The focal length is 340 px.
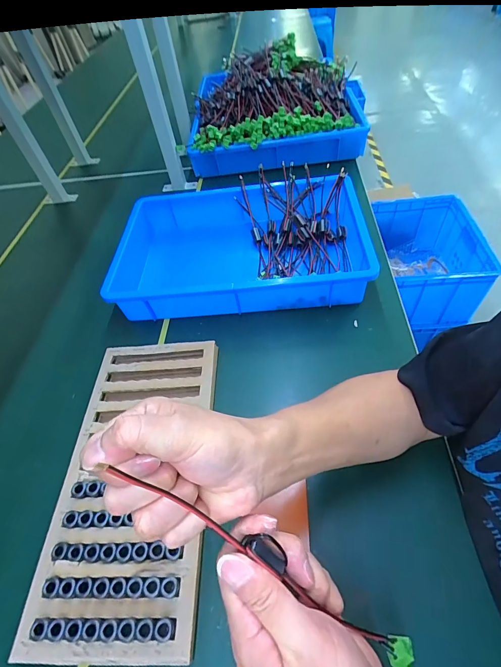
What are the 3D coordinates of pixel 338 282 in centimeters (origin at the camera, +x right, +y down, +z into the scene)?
(12.9, -7.5, 50.2)

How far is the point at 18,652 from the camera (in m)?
0.324

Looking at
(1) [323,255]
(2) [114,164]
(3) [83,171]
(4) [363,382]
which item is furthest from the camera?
(2) [114,164]

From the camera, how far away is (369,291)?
0.535 metres

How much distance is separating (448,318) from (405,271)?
233 millimetres

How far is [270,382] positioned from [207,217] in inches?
14.87

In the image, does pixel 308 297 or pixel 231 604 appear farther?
pixel 308 297

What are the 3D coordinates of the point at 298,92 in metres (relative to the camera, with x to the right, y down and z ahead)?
(0.105, -0.524, 0.739)

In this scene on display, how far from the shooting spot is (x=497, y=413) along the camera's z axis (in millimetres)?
286

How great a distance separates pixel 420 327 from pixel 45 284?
3.420ft

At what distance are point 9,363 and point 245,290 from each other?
0.478 meters

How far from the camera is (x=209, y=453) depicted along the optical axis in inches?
7.96

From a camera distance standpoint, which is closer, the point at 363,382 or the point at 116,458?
the point at 116,458

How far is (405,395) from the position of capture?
34.4 centimetres

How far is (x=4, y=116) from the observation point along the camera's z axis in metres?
0.697

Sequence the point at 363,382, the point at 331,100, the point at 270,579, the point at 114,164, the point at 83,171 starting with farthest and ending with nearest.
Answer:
the point at 114,164 > the point at 83,171 > the point at 331,100 > the point at 363,382 > the point at 270,579

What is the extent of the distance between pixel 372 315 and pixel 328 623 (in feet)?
1.357

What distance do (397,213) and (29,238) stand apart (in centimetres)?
108.7

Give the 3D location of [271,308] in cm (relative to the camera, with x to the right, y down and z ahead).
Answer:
(3.6, -4.2, 56.4)

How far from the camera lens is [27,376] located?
0.642 meters

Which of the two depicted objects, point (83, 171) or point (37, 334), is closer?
point (37, 334)

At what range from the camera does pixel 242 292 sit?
0.516 metres

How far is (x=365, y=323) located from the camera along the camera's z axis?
1.752 feet
